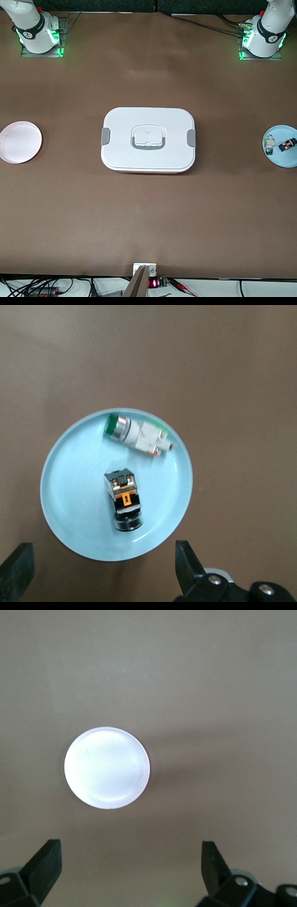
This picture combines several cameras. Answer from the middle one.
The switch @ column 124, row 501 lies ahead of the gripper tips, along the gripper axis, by 10.4 centimetres.
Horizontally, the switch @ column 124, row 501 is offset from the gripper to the right.
